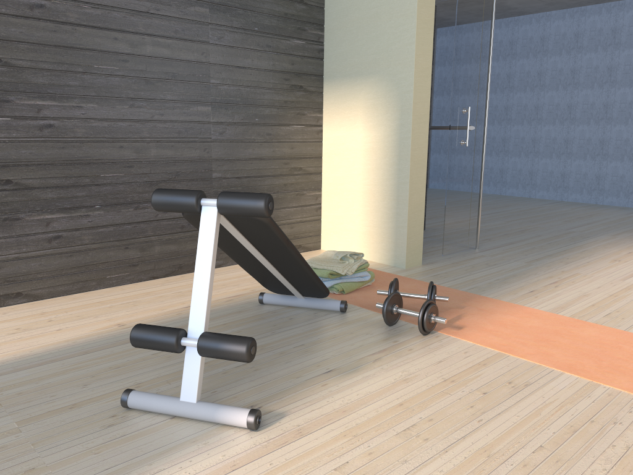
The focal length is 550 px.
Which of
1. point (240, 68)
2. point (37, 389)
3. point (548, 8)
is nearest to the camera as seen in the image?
point (37, 389)

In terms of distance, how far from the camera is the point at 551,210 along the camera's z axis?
7.17 m

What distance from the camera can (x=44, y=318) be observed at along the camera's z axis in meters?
2.81

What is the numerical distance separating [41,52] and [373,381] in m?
2.42

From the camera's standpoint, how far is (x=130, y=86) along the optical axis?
327cm

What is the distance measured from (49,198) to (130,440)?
1.83 m

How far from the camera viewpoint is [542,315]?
9.70 ft

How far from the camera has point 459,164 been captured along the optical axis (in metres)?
4.27

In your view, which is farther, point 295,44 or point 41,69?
point 295,44

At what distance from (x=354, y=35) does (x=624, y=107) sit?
527cm

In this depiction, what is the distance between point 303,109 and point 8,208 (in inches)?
85.6

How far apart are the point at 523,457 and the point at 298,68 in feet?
10.6

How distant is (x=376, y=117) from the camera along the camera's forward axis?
13.0 ft

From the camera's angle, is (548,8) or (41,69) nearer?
(41,69)

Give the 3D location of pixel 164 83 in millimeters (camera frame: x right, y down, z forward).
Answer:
(-946, -958, 3418)

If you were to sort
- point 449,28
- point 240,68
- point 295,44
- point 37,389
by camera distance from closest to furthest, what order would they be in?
point 37,389
point 240,68
point 295,44
point 449,28

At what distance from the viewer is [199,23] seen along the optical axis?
11.5ft

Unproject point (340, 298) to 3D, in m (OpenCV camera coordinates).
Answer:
(0.14, 0.36, 3.21)

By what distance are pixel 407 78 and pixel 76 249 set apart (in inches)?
93.9

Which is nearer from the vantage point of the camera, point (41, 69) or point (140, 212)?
point (41, 69)

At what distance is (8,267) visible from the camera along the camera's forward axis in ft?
9.71

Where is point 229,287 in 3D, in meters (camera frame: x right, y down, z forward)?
(-0.54, 0.31, 3.40)

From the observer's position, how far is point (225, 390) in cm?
205
